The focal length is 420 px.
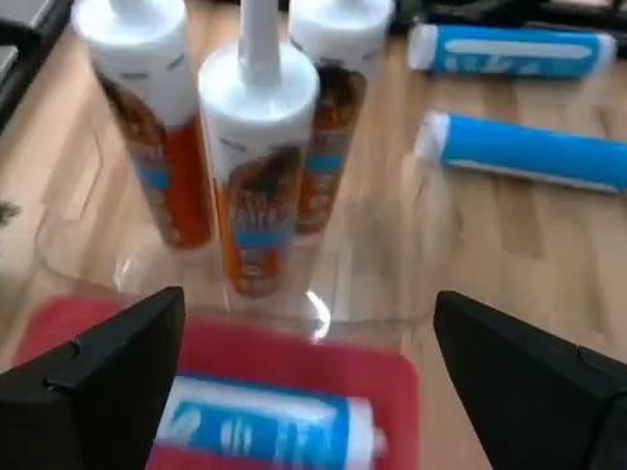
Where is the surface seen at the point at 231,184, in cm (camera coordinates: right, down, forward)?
(-4.0, -2.4, 20.2)

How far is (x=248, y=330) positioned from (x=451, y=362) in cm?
19.7

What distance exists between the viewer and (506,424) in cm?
8.2

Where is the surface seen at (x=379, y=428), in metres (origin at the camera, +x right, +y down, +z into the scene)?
(0.045, 0.135, 0.297)

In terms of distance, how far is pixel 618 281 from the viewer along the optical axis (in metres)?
0.419

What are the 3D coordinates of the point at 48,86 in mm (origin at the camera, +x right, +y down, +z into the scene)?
(-298, -168, 454)

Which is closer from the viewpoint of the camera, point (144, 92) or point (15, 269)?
point (144, 92)

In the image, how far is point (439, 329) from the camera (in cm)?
10.9

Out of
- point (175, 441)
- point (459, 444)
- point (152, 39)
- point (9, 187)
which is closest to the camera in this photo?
point (152, 39)

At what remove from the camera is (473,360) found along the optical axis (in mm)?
92

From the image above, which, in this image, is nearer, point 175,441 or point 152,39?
point 152,39

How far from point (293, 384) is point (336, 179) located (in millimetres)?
150

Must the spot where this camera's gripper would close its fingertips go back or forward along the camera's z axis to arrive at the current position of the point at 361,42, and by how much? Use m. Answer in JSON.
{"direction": "forward", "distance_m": 0.094}

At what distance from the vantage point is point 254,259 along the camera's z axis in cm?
26.7

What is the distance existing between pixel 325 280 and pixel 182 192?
0.530ft

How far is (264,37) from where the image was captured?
0.154 meters

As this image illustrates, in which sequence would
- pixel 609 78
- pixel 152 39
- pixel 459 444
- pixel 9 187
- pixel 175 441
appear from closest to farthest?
1. pixel 152 39
2. pixel 175 441
3. pixel 459 444
4. pixel 9 187
5. pixel 609 78

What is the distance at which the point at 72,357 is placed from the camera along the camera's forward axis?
0.064m

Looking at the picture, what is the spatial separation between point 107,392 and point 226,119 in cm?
12.4

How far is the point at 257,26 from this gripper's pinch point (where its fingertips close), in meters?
0.106

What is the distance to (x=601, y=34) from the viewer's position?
0.572m

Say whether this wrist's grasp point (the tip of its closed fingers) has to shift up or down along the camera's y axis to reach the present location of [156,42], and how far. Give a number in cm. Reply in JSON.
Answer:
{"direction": "up", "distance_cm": 10.5}

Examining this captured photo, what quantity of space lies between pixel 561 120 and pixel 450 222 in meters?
0.218

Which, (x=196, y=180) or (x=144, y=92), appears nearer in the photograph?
(x=144, y=92)

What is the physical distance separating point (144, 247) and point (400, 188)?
0.258 metres

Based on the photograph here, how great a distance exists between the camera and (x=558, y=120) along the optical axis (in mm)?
518

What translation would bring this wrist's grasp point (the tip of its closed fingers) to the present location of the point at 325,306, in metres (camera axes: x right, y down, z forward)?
(0.008, 0.042, 0.259)
